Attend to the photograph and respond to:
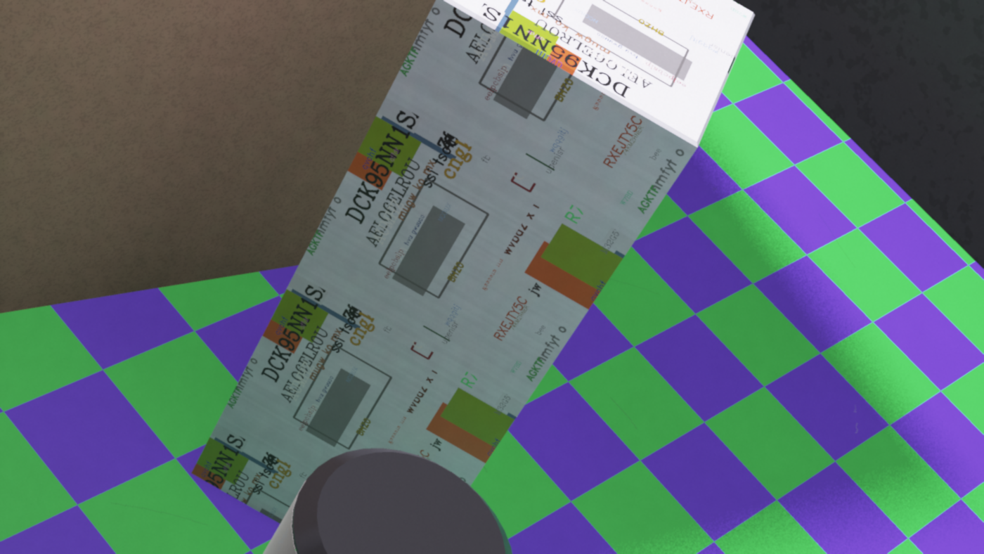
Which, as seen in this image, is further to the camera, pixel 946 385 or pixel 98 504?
pixel 946 385

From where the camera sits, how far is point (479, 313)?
1.813 ft

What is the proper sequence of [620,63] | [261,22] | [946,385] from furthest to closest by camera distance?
[946,385]
[261,22]
[620,63]

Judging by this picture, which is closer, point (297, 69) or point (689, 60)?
point (689, 60)

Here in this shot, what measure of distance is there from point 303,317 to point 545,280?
0.074 meters

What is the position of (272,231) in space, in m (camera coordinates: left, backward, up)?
(0.071, -0.678, 0.015)

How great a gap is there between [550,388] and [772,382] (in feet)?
0.313

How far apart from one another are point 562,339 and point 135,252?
0.163 meters

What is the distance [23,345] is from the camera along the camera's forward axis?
2.073 feet

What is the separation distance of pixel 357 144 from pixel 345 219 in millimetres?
118

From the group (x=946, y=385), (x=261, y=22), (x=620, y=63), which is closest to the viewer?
(x=620, y=63)

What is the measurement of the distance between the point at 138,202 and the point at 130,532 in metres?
0.099

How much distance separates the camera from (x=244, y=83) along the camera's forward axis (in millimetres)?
608

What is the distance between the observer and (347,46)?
2.031 feet

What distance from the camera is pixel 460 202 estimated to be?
0.533 metres

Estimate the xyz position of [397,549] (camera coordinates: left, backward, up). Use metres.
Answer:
(0.021, -0.461, -0.060)

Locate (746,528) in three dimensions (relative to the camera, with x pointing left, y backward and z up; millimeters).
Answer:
(-85, -706, -84)

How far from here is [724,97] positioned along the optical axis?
868mm

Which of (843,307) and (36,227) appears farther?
(843,307)

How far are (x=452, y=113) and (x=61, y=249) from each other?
164mm

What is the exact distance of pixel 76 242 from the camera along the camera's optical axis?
628mm

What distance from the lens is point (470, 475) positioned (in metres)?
0.589

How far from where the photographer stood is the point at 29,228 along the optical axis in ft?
2.001
